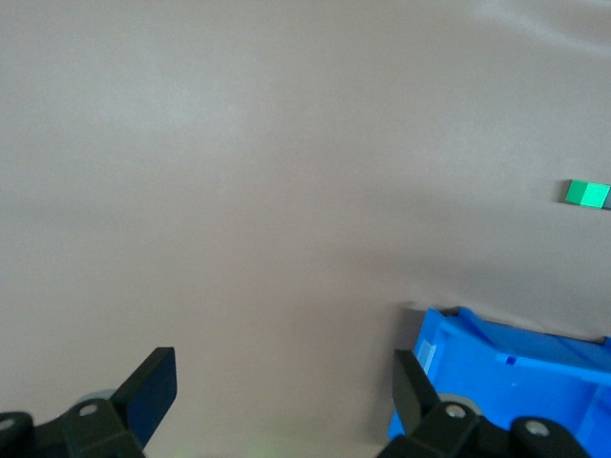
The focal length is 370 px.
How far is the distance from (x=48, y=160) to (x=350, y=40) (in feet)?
1.538

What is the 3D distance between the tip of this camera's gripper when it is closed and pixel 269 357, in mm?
466

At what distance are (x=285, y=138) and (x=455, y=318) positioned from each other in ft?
1.239

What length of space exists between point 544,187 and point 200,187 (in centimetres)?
52.0

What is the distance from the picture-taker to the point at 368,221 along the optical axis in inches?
22.09

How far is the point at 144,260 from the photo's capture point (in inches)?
22.41

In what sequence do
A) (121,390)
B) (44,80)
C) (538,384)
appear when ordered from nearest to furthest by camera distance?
(121,390) → (44,80) → (538,384)

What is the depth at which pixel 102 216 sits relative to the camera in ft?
1.817

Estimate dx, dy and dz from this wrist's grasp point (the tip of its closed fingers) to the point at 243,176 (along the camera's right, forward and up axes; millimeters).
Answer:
(-85, 381, 145)

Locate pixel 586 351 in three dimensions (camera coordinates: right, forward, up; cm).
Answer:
(42.1, 55.5, -18.0)

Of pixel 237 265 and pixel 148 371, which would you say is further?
pixel 237 265

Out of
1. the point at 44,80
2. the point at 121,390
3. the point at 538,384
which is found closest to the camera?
the point at 121,390

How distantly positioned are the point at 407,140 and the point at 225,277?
1.123 ft

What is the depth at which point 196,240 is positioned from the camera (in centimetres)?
56.3

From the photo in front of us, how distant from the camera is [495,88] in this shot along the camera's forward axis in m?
0.529

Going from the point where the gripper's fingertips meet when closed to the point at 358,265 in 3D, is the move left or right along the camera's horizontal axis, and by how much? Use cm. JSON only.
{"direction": "right", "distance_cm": 8.8}

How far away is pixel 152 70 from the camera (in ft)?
1.684

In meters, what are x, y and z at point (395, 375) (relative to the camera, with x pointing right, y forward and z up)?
(0.035, 0.147, -0.057)

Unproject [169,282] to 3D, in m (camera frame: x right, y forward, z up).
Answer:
(-0.217, 0.577, -0.078)

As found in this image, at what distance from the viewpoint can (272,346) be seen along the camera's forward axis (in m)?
0.601

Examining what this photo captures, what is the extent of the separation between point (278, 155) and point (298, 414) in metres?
0.433

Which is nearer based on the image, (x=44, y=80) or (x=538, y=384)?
(x=44, y=80)

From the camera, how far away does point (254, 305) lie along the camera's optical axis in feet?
1.922

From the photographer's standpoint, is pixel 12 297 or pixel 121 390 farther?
pixel 12 297

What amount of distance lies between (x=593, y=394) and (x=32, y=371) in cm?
94.3

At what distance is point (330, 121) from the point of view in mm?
532

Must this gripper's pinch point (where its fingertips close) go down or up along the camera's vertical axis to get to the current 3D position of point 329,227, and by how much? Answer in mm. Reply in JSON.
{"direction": "up", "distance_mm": 71}
